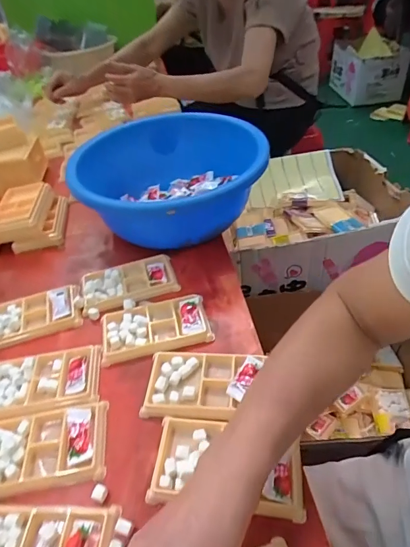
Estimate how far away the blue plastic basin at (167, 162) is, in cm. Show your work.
Endpoints: (69, 191), (268, 145)
True size ~ 34.9 cm
Size in pixels = sqrt((268 - 69)**2 + (191 - 145)**2) = 204 px
Focal length ~ 370 px
Depth = focal length * true size / size in pixels = 370 * 34.9 / 204 = 63.3 cm
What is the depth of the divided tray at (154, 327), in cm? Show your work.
Endpoints: (101, 345), (209, 321)
True size ~ 14.1 cm
Size in pixels = sqrt((209 - 101)**2 + (345 - 321)**2) = 111 px
Depth = focal length * true size / size in pixels = 370 * 14.1 / 111 = 47.0 cm
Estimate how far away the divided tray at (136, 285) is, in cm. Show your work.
Endpoints: (82, 296), (174, 271)
True size ~ 13.9 cm
Size in pixels = sqrt((174 - 82)**2 + (296 - 271)**2) = 95 px
Depth = focal length * true size / size in pixels = 370 * 13.9 / 95 = 54.1 cm
